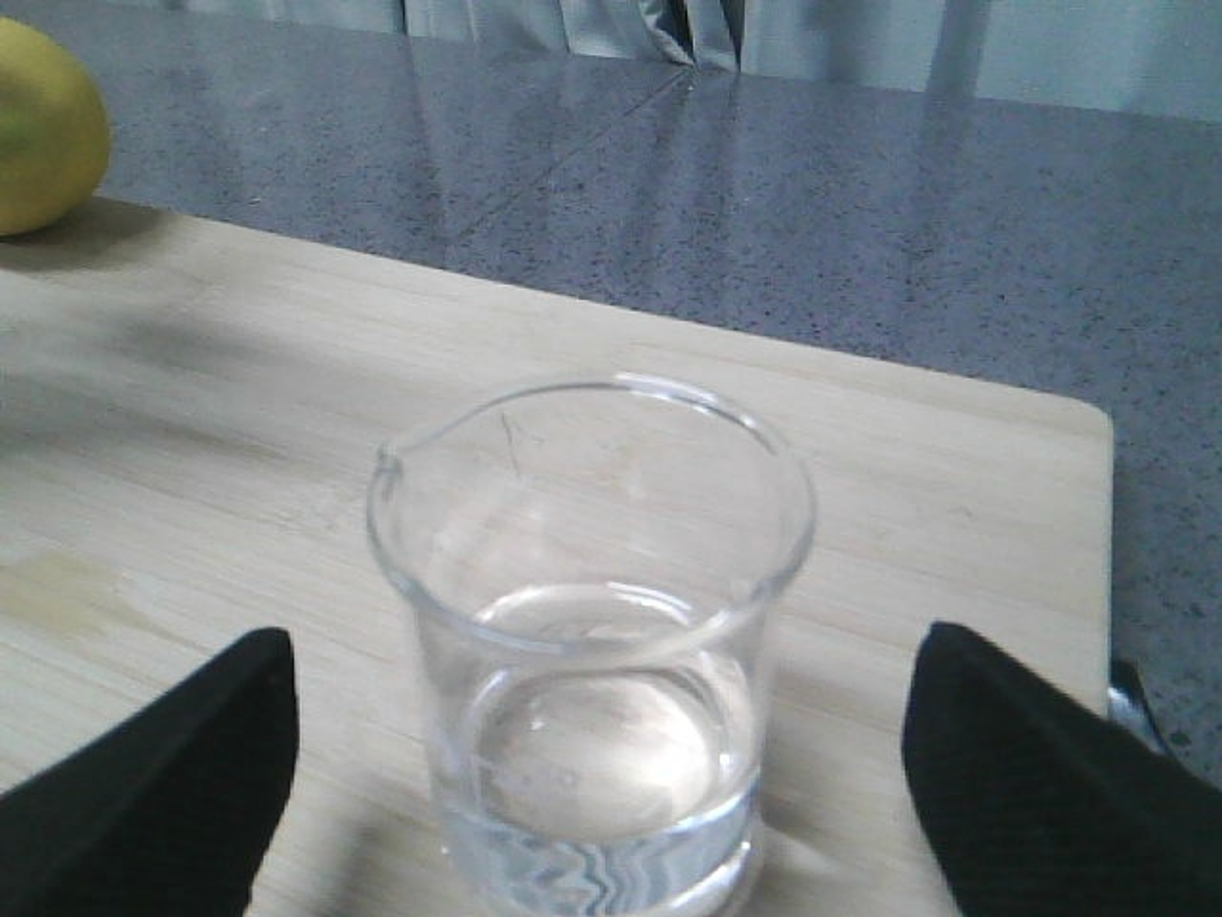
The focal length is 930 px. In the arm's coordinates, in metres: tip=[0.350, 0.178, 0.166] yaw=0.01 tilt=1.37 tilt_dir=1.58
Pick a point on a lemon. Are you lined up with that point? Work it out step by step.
Lemon: at (52, 115)
Spot straight below the gripper: (631, 838)
Error right in the picture ≈ -0.160 m
Error up in the picture ≈ 0.205 m
Picture right, in the arm's axes = (cos(yaw), sin(yaw)) = (cos(0.01), sin(0.01)) = (1.000, 0.010)
Picture up, in the arm's axes = (-sin(yaw), cos(yaw)) = (-0.010, 1.000)
Move = error right · picture right + error up · picture up = -0.160 · (1.000, 0.010) + 0.205 · (-0.010, 1.000) = (-0.162, 0.203) m
Goal = tip + move = (0.350, 0.178) + (-0.162, 0.203) = (0.188, 0.381) m
Length of the move = √((-0.162)² + 0.203²) = 0.260 m
Lined up (within 0.02 m)? 0.260 ≥ 0.02, so no
